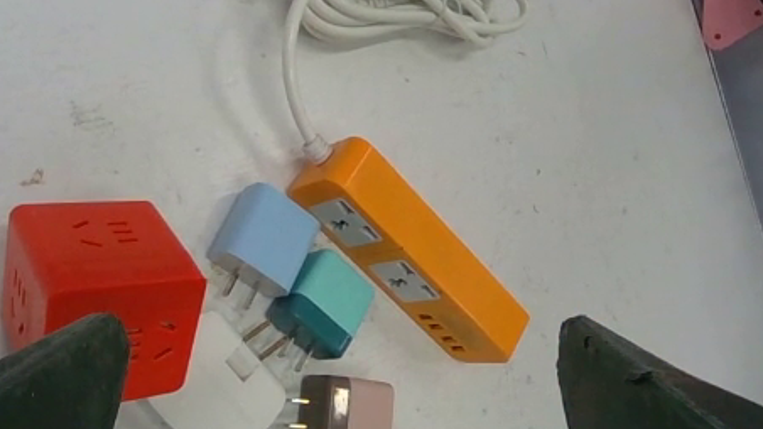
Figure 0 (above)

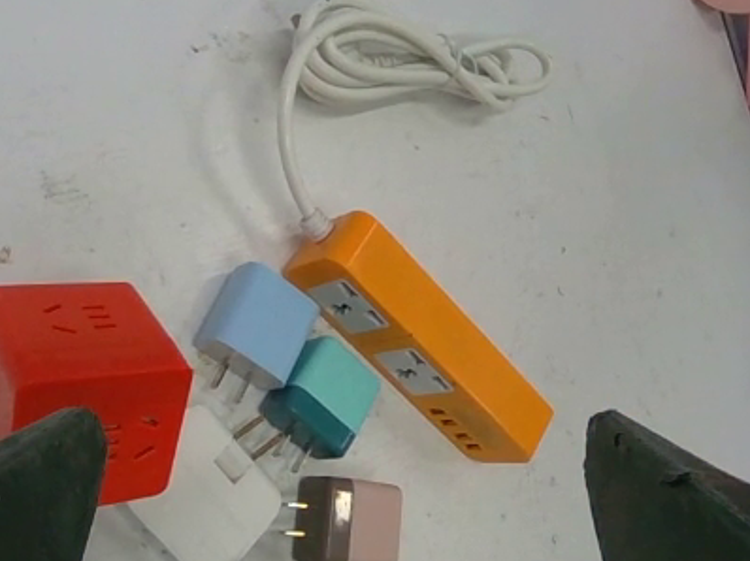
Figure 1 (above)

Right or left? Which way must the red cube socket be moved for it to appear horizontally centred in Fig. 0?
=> right
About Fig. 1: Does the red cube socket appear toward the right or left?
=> left
